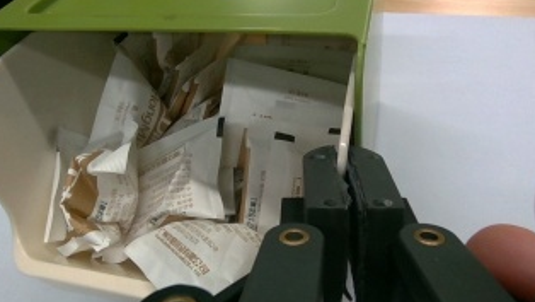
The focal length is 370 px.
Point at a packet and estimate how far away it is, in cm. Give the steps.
Pixel: (130, 101)
Edges: (102, 94), (165, 113)
Span in the image = √((165 - 102)² + (113 - 94)²) = 66 px
True span ≈ 3.0 cm
Depth = focal length · true span / span in the image = 370 · 3.0 / 66 = 16.8 cm
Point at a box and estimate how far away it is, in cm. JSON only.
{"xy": [33, 57], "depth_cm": 13.5}
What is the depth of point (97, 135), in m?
0.17
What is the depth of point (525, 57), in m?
0.29
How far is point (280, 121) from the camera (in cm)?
16.1
